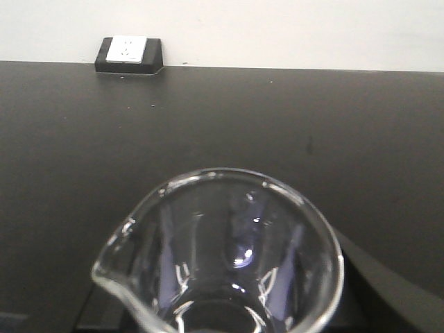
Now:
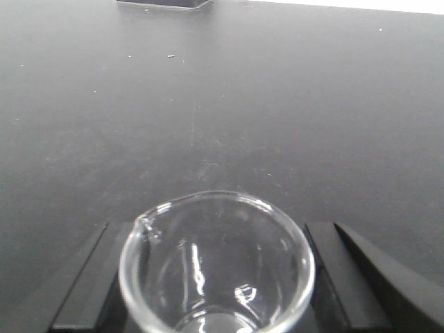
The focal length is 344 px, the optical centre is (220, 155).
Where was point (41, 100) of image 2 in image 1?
[86, 135]
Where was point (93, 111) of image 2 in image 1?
[121, 137]
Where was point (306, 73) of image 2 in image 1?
[234, 108]
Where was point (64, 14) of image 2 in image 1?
[61, 84]
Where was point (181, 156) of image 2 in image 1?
[179, 150]
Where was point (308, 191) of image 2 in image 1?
[243, 156]
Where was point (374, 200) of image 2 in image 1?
[271, 156]
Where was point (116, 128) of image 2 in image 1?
[139, 143]
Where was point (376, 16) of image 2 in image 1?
[270, 72]
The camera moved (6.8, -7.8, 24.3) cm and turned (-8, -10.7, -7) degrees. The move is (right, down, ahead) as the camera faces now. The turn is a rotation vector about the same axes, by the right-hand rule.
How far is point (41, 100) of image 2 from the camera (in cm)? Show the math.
Match in image 1: (86, 135)
Lens distortion: small
Without the rotation = (86, 135) rotated by (8, 10.7, 7) degrees = (160, 76)
Shift in x = 160 − 41 = 119 px
Pixels from centre = 160 − 220 = -60 px
Depth = (focal length × move right − pixels from centre × move ahead) / shift = (344 × 6.8 − (-60) × 24.3) / 119 = (2339.2 − (-1458)) / 119 = 3797.2 / 119 = 31.9 cm
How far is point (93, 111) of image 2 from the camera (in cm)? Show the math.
Match in image 1: (121, 137)
Lens distortion: small
Without the rotation = (121, 137) rotated by (8, 10.7, 7) degrees = (192, 82)
Shift in x = 192 − 93 = 99 px
Pixels from centre = 192 − 220 = -28 px
Depth = (focal length × move right − pixels from centre × move ahead) / shift = (344 × 6.8 − (-28) × 24.3) / 99 = (2339.2 − (-680.4)) / 99 = 3019.6 / 99 = 30.5 cm
